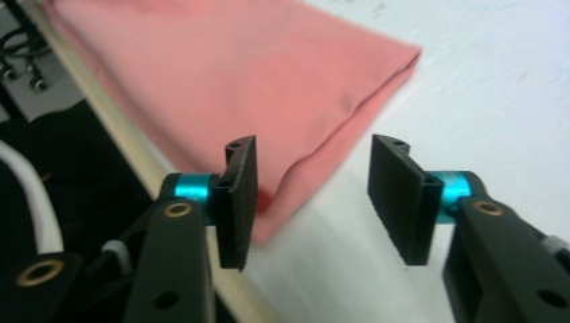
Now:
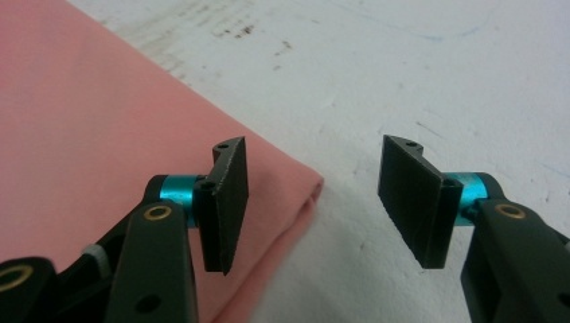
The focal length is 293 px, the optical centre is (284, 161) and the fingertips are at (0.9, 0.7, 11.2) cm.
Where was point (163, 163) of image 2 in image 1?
[334, 31]
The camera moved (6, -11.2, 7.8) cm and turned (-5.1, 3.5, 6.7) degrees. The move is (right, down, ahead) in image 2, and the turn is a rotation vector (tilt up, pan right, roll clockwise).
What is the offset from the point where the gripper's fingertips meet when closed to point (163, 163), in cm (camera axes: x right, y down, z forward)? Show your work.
Match in image 1: (334, 31)
Lens distortion: small
Corrected for the turn = (334, 31) rotated by (5.1, -3.5, -6.7) degrees = (300, -5)
Parallax in y = -5 − 163 = -168 px
Pixels from centre = -5 − 161 = -166 px
Depth = (focal length × move down − pixels from centre × move ahead) ÷ parallax = (293 × (-11.2) − (-166) × 7.8) ÷ (-168) = (-3281.6 − (-1294.8)) ÷ (-168) = -1986.8 ÷ (-168) = 11.8 cm
Right of the camera = (x − centre x) × depth ÷ focal length = (163 − 284) × 11.8 ÷ 293 = -4.9 cm
Down from the camera = (y − centre y) × depth ÷ focal length = (163 − 161) × 11.8 ÷ 293 = 0.1 cm
From the fingertips = (right, down, depth) − fingertips = (-4.9, 0.1, 11.8) − (0.9, 0.7, 11.2) = (-5.8, -0.6, 0.6) cm
Between the fingers? no
